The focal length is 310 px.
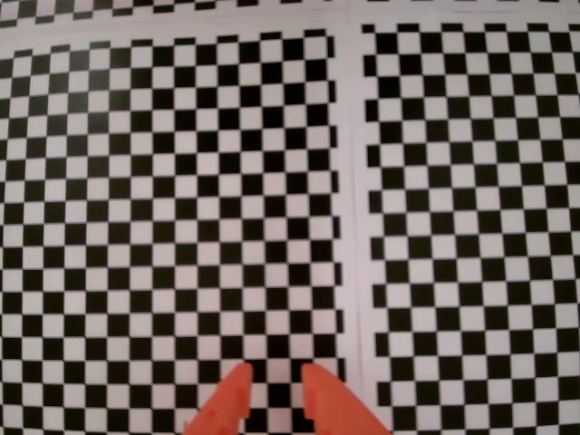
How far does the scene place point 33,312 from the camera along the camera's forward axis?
0.104 m

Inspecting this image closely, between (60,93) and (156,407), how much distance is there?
109 mm

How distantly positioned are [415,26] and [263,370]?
122 millimetres

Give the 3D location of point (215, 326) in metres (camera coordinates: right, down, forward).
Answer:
(-0.024, 0.034, 0.102)

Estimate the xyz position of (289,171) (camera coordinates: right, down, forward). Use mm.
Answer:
(0, -17, 103)

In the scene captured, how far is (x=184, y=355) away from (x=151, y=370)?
0.038 feet

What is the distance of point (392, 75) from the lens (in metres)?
0.103

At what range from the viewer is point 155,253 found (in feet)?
0.338

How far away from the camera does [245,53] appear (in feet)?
0.342

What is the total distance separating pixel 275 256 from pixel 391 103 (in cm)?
6.2

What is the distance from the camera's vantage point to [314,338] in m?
0.102

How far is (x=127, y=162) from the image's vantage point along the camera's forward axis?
0.104 m

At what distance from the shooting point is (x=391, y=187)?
10.2cm

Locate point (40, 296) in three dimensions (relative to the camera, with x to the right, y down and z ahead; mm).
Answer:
(-82, 25, 104)

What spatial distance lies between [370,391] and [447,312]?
35 millimetres

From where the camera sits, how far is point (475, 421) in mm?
100

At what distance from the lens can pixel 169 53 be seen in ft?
0.344
